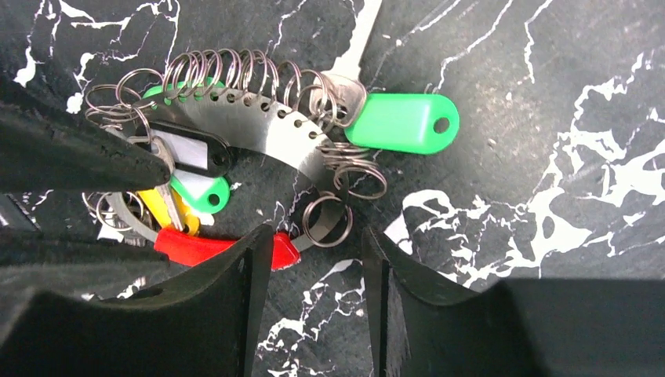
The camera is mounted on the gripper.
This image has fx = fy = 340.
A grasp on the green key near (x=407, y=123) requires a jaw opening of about 0.9 in.
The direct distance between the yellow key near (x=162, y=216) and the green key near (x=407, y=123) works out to 5.3 in.
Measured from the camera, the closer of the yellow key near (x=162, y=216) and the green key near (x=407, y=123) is the green key.
